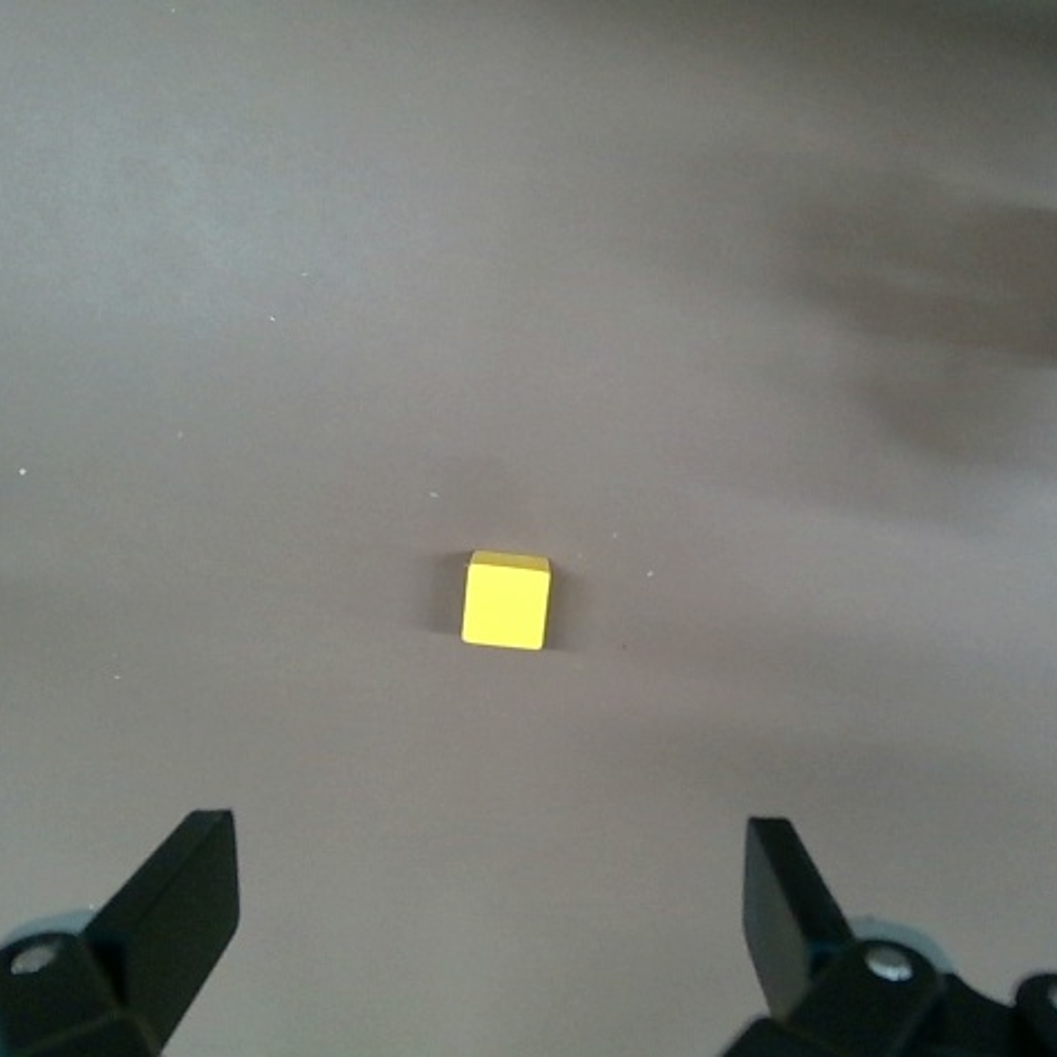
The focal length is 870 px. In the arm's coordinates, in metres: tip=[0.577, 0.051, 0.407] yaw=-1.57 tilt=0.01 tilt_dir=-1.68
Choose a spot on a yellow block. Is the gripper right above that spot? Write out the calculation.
Yellow block: pixel (509, 585)
Spot straight below the gripper: (525, 540)
Offset right in the picture ≈ -0.009 m
Offset up in the picture ≈ -0.020 m
Picture right, in the arm's axes = (cos(yaw), sin(yaw)) = (cos(-1.57), sin(-1.57)) = (0.001, -1.000)
Picture up, in the arm's axes = (-sin(yaw), cos(yaw)) = (1.000, 0.001)
Move = offset right × picture right + offset up × picture up = -0.009 × (0.001, -1.000) + (-0.020) × (1.000, 0.001) = (-0.020, 0.009) m
New position = tip + move = (0.577, 0.051) + (-0.020, 0.009) = (0.557, 0.060) m
Distance to move = √((-0.020)² + 0.009²) = 0.022 m
Lined up (within 0.02 m)? 0.022 ≥ 0.02, so no
